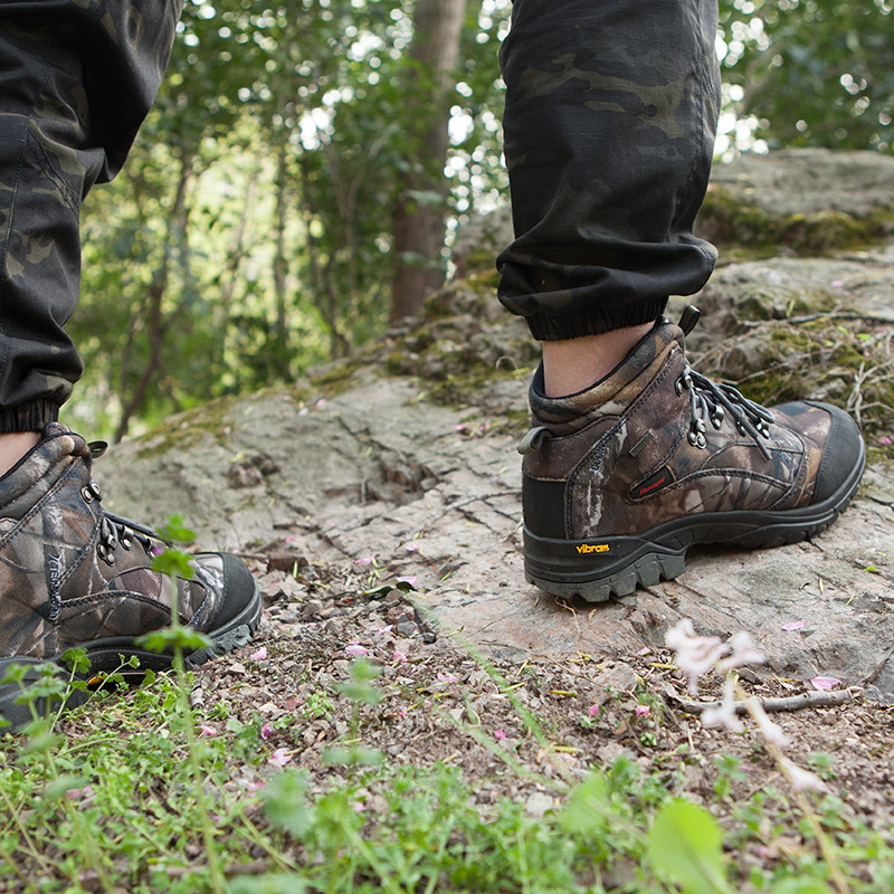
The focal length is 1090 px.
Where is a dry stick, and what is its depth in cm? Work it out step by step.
Location: (771, 703)
Endpoints: (675, 705), (852, 698)
Apparent size = √((852 - 675)² + (705 - 698)²) = 177 px
Actual size ≈ 12.9 cm
Distance from the camera = focal length · actual size / apparent size = 1090 · 12.9 / 177 = 79.4 cm
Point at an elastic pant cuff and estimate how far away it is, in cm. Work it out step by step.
Location: (593, 320)
Endpoints: (531, 330), (664, 308)
Apparent size = √((664 - 531)² + (330 - 308)²) = 135 px
Actual size ≈ 11.2 cm
Distance from the camera = focal length · actual size / apparent size = 1090 · 11.2 / 135 = 90.4 cm
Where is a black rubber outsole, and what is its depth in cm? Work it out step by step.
Location: (668, 548)
Endpoints: (528, 578), (849, 501)
Apparent size = √((849 - 528)² + (578 - 501)²) = 330 px
Actual size ≈ 28.9 cm
Distance from the camera = focal length · actual size / apparent size = 1090 · 28.9 / 330 = 95.5 cm
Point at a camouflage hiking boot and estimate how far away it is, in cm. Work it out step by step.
Location: (673, 473)
Endpoints: (525, 496), (861, 439)
Apparent size = √((861 - 525)² + (496 - 439)²) = 341 px
Actual size ≈ 29.6 cm
Distance from the camera = focal length · actual size / apparent size = 1090 · 29.6 / 341 = 94.6 cm
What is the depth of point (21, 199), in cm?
83.0
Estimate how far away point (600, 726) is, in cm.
77.6
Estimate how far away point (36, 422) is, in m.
0.861
